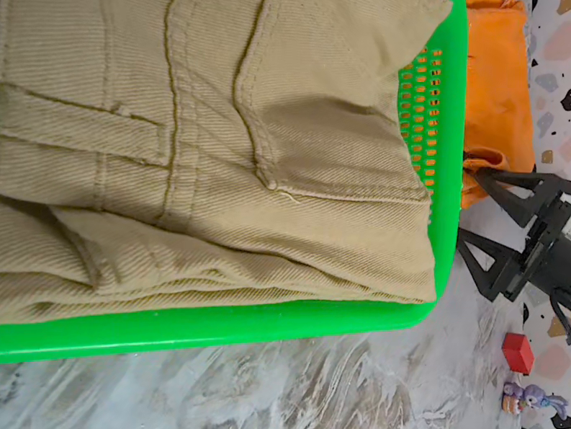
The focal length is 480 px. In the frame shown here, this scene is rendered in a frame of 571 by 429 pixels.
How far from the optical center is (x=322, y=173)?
25.7 centimetres

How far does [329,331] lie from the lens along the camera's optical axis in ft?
0.87

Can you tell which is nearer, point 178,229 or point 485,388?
point 178,229

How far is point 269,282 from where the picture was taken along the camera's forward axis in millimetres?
225

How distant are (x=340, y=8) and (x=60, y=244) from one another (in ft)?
0.66

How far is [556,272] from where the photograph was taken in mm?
429

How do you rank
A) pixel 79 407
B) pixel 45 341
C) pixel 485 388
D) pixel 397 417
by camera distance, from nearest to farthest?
1. pixel 45 341
2. pixel 79 407
3. pixel 397 417
4. pixel 485 388

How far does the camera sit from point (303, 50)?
11.14 inches

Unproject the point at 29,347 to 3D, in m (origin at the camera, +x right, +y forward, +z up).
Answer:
(-0.080, 0.174, -0.041)

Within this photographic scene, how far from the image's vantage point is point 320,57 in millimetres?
292

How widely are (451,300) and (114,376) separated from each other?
389 millimetres

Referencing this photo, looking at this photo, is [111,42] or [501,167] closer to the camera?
[111,42]

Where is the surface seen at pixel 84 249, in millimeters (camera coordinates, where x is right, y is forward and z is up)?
(-66, 182, -12)

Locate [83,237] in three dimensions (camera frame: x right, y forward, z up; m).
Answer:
(-0.066, 0.183, -0.008)

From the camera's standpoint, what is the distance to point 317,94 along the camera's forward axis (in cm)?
29.4

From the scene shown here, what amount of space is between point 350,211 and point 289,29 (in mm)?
99

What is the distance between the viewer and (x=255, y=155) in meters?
0.24

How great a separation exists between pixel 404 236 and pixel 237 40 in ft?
0.44

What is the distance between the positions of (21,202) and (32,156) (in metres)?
0.01

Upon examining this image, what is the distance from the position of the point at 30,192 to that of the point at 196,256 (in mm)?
57

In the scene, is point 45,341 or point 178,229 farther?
point 178,229

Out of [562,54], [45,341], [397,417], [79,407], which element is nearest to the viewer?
[45,341]

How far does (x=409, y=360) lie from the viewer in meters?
0.48
